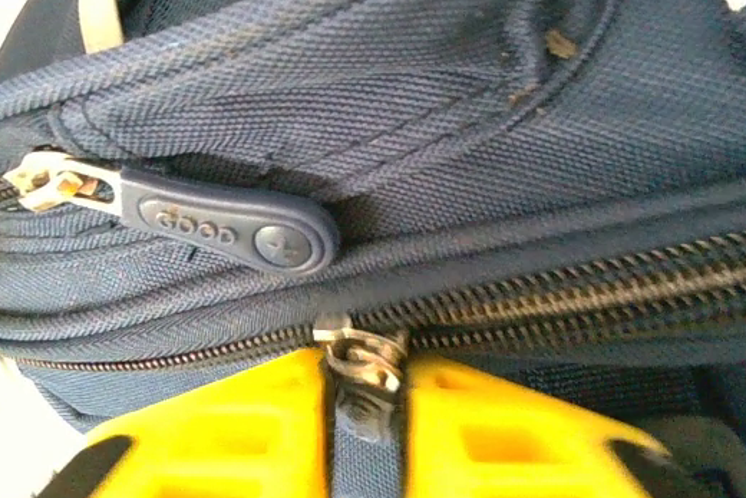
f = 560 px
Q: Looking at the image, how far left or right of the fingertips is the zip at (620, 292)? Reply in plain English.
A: The lateral shift required before the jaws line up with the zip at (620, 292) is 3.4 centimeters to the right.
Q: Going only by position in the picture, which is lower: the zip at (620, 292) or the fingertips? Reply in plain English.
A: The fingertips are lower in the picture.
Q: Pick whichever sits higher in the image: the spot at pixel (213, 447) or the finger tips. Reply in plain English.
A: In the image, the finger tips appear higher than the spot at pixel (213, 447).
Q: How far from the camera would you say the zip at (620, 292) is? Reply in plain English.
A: Measured from the camera, the zip at (620, 292) is 7.6 centimeters away.
